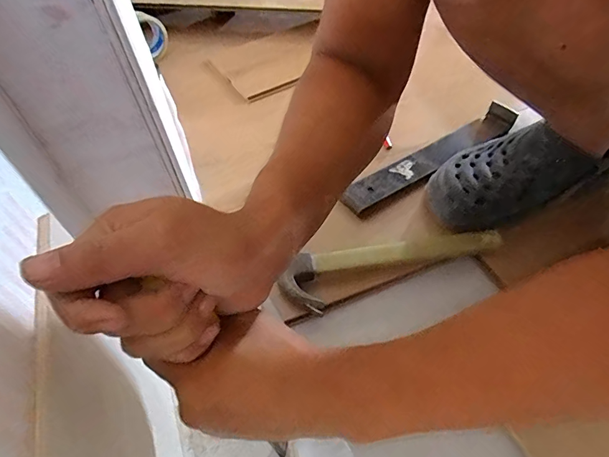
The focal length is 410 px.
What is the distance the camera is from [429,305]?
1.568ft

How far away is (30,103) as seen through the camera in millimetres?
322

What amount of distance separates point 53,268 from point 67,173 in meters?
0.212

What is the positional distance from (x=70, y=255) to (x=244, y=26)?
0.876 meters

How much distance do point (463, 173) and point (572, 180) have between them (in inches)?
5.19

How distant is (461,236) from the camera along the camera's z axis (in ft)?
1.690

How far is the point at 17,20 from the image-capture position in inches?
10.90

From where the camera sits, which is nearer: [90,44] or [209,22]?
[90,44]

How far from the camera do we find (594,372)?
8.62 inches

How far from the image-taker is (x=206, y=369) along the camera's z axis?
0.242 meters

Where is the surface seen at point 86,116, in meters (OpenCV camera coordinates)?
(-0.184, -0.094, 0.345)

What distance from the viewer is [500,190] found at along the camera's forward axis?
50.6 centimetres

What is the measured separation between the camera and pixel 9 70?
0.299m

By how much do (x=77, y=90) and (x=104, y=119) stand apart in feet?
0.100

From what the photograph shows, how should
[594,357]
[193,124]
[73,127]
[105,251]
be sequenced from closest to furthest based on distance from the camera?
[105,251] < [594,357] < [73,127] < [193,124]

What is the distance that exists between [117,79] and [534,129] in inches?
19.03

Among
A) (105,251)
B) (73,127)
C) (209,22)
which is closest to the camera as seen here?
(105,251)

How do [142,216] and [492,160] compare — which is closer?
[142,216]

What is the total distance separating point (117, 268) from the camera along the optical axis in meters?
0.199

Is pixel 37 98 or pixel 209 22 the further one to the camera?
pixel 209 22

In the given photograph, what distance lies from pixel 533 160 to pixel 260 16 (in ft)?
2.334

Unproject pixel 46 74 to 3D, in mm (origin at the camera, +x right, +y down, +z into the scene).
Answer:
(-196, -117, 311)

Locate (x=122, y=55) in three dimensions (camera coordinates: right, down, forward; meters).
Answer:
(-0.145, -0.138, 0.325)
